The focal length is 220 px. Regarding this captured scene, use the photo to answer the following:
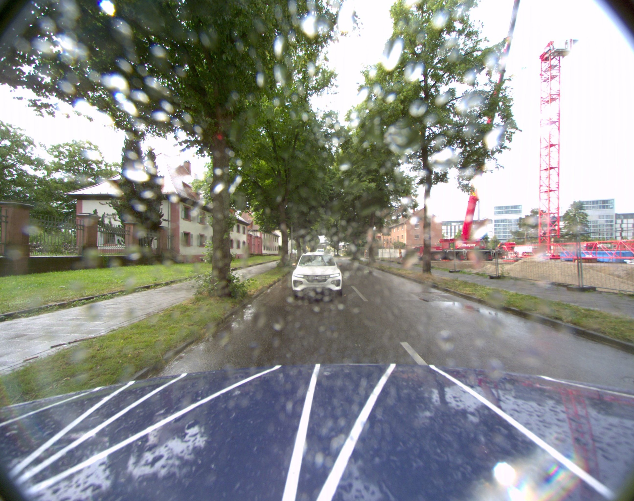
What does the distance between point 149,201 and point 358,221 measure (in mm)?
24755

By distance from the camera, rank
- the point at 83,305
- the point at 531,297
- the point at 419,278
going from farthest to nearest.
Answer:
1. the point at 419,278
2. the point at 531,297
3. the point at 83,305

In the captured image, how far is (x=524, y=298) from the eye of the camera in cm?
707

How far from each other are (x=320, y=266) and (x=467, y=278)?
9.09 metres

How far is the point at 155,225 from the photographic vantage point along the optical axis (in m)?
20.8

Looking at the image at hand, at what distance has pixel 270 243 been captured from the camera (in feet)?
217

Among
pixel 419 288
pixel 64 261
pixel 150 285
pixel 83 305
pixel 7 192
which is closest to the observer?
pixel 83 305

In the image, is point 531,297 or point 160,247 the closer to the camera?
point 531,297

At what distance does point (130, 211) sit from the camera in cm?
1903

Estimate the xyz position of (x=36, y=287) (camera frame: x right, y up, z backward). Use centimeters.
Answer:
(-957, -117, -755)

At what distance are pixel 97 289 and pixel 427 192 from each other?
47.3 ft

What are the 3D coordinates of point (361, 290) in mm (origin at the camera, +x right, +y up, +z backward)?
(1801, -1570, -9224)

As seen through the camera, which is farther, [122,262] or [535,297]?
[122,262]

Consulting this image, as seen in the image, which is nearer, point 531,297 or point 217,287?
point 217,287

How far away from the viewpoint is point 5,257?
35.9ft

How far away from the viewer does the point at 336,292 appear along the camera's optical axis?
6.90m

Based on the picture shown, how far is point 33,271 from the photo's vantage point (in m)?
11.7

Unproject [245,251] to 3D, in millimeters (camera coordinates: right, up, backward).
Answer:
(-14594, 324, -44415)

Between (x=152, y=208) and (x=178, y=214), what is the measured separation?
12.6 ft

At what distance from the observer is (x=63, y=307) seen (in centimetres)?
558

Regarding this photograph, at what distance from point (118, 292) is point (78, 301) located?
1313 mm

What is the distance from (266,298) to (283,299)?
2.07 feet

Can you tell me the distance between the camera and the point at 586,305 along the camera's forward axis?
245 inches
